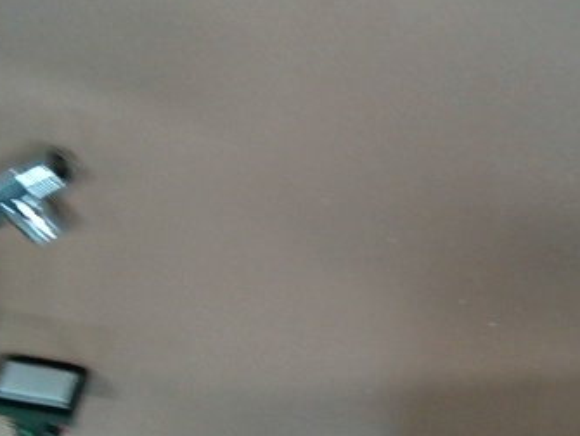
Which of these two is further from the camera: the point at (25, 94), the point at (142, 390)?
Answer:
I think the point at (142, 390).
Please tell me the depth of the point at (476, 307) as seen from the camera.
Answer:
Estimated at 37.5 cm.
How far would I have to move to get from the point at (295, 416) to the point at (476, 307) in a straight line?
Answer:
About 13.9 cm apart.
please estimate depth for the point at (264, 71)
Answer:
Around 31.0 cm.
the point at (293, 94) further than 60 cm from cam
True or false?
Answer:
false
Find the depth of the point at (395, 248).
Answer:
35.7 cm from the camera.
